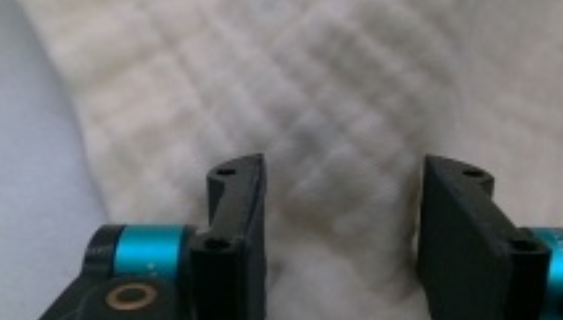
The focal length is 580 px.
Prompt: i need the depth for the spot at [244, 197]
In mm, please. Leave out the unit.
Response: 82

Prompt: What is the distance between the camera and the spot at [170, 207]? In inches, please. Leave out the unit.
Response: 3.8

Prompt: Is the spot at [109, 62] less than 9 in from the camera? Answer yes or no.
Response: yes

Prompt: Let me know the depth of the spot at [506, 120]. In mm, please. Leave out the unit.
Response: 111

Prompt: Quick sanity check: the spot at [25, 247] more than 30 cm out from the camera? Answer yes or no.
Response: no

